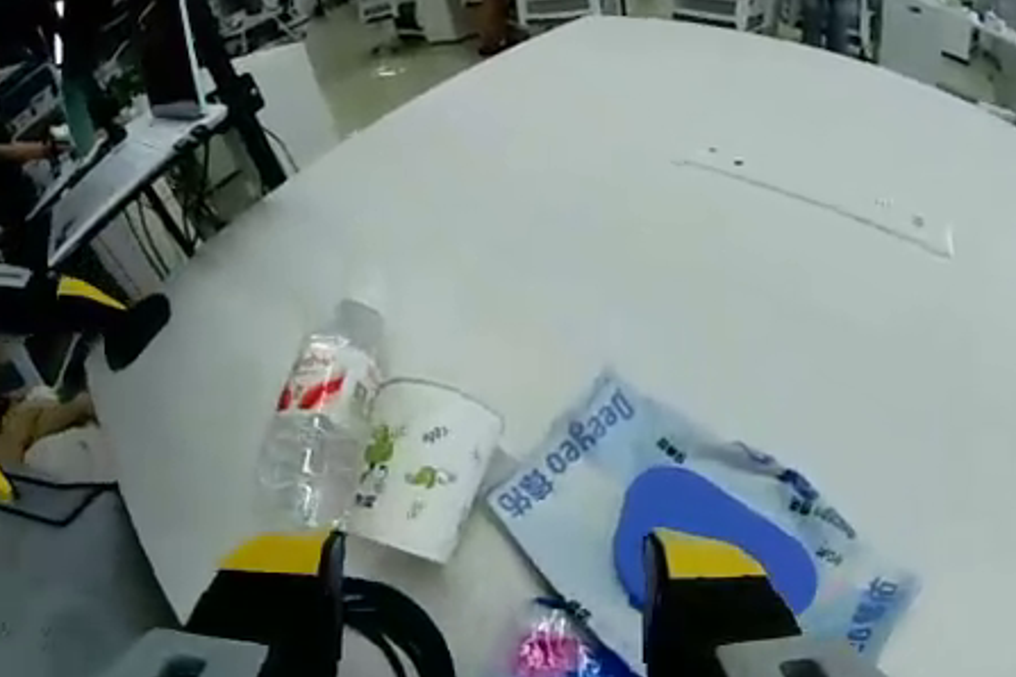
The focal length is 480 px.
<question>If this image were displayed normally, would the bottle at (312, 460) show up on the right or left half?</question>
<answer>left</answer>
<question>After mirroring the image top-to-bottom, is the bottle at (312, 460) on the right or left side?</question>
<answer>left</answer>
